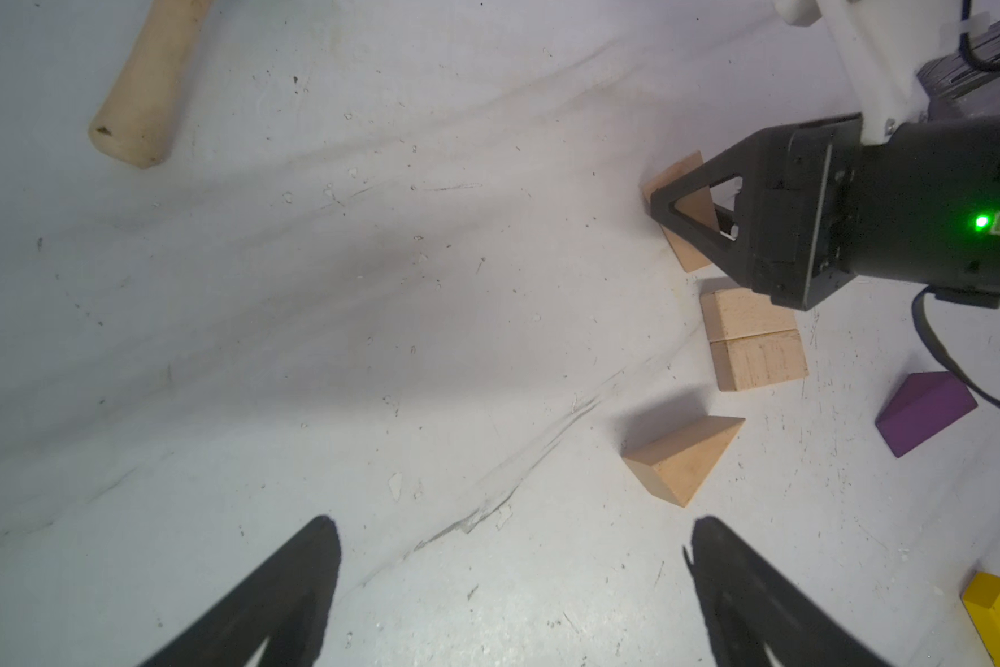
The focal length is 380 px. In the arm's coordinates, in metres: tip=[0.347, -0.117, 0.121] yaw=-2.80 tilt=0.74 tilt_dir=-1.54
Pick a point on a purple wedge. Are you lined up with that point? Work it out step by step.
Purple wedge: pixel (923, 411)
Where the gripper would land, going straight down: (465, 478)
Gap right in the image ≈ 0.319 m
Gap up in the image ≈ 0.031 m
Image right, in the arm's axes = (cos(yaw), sin(yaw)) = (cos(-2.80), sin(-2.80)) = (-0.942, -0.335)
Image up, in the arm's axes = (-sin(yaw), cos(yaw)) = (0.335, -0.942)
Move = gap right × image right + gap up × image up = 0.319 × (-0.942, -0.335) + 0.031 × (0.335, -0.942) = (-0.290, -0.136) m
Goal = tip + move = (0.347, -0.117) + (-0.290, -0.136) = (0.057, -0.253) m
Length of the move = √((-0.290)² + (-0.136)²) = 0.320 m
Lined up (within 0.02 m)? 0.320 ≥ 0.02, so no
